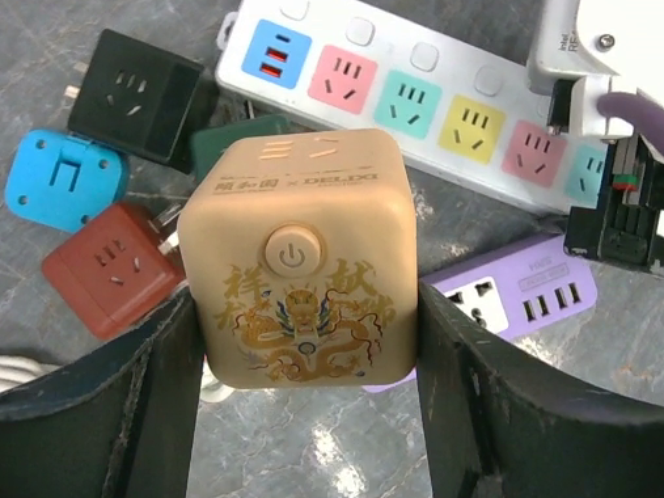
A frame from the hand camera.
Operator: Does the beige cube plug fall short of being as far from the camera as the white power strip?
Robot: yes
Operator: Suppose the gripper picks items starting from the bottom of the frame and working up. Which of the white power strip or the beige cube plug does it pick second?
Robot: the white power strip
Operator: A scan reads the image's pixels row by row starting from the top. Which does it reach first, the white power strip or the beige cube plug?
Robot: the white power strip
